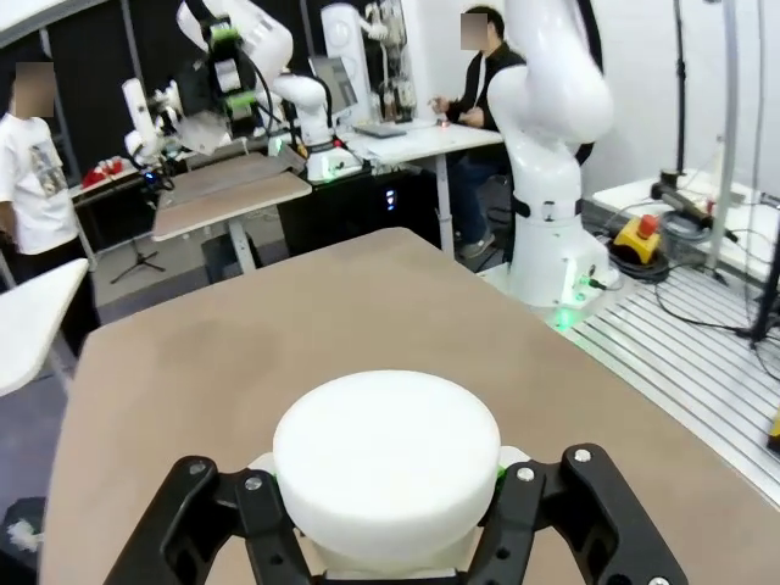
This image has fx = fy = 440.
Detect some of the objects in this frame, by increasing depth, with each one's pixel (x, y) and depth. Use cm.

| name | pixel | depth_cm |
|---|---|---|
| white table | [212, 372] | 49.2 |
| white table | [32, 313] | 75.7 |
| white table | [757, 224] | 78.6 |
| black tripod | [670, 178] | 94.1 |
| white table | [226, 191] | 174.3 |
| white table | [423, 140] | 188.8 |
| laptop | [375, 131] | 214.9 |
| black trash bin | [219, 255] | 220.5 |
| computer monitor | [332, 71] | 234.1 |
| white table | [76, 193] | 319.5 |
| black tripod | [141, 260] | 333.7 |

